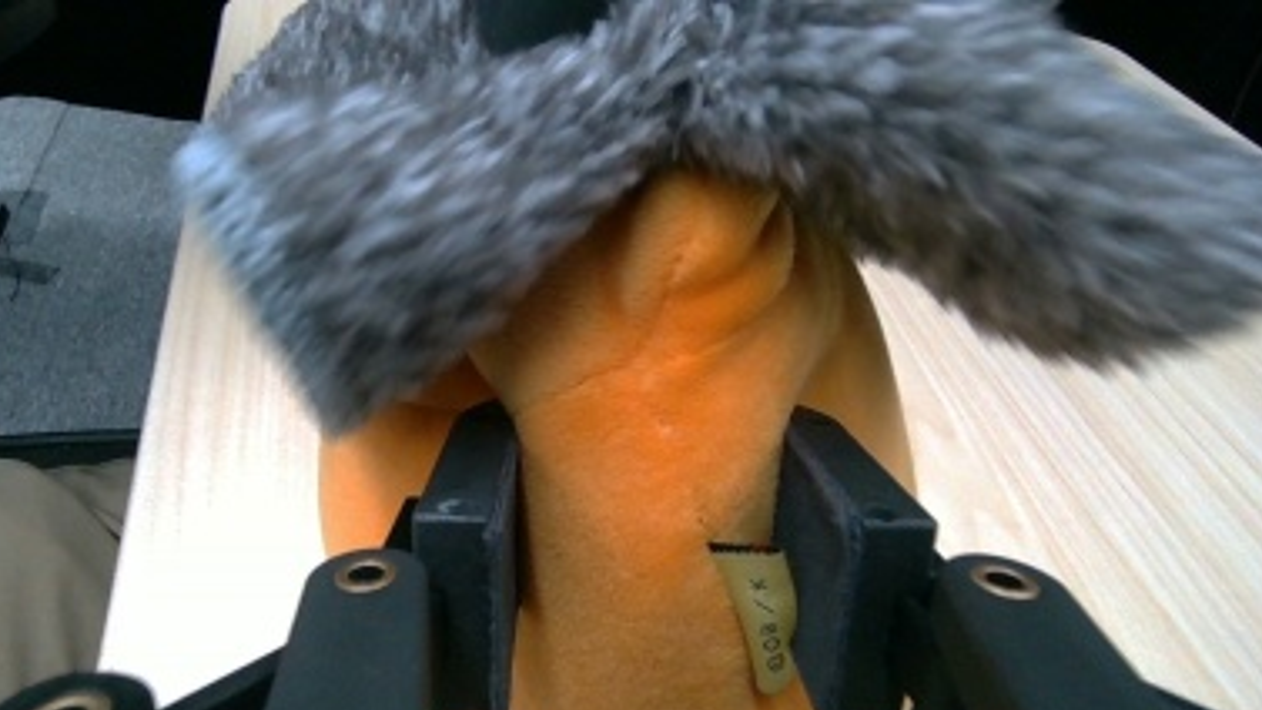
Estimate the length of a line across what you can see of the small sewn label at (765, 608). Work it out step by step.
True size ≈ 1.7 cm
Endpoints: (744, 543), (790, 680)
Size in the image = √((790 − 744)² + (680 − 543)²) = 145 px
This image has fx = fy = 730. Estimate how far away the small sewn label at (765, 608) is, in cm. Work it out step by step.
Depth = focal length × true size ÷ size in the image = 730 × 1.7 ÷ 145 = 8.6 cm
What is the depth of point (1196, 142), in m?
0.076
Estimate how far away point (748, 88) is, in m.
0.068
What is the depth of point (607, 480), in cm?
8.2
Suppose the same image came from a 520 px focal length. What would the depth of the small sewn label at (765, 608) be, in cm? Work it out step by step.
Depth = focal length × true size ÷ size in the image = 520 × 1.7 ÷ 145 = 6.1 cm
